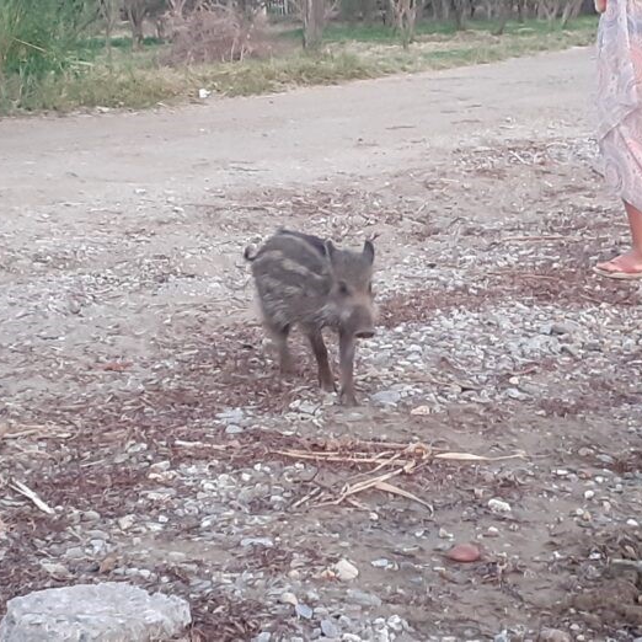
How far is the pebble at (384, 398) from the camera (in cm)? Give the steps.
Edge pixels: (372, 396), (401, 398)
Real size ~ 11.9 cm
Size in the image = sqrt((401 - 372)**2 + (398 - 396)**2) = 29 px
Focal length ~ 1320 px
Distance = focal length * real size / size in the image = 1320 * 11.9 / 29 = 541.7 cm
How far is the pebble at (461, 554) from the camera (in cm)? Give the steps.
Edge pixels: (445, 554), (481, 554)
Real size ~ 11.1 cm
Size in the image = 481 - 445 = 36 px
Distance = focal length * real size / size in the image = 1320 * 11.1 / 36 = 407.0 cm
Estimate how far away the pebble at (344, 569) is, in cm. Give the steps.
Edge pixels: (333, 569), (358, 569)
Real size ~ 7.2 cm
Size in the image = 358 - 333 = 25 px
Distance = focal length * real size / size in the image = 1320 * 7.2 / 25 = 380.2 cm
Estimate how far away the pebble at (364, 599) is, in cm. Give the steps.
Edge pixels: (346, 593), (381, 604)
Real size ~ 10.2 cm
Size in the image = sqrt((381 - 346)**2 + (604 - 593)**2) = 37 px
Distance = focal length * real size / size in the image = 1320 * 10.2 / 37 = 363.9 cm
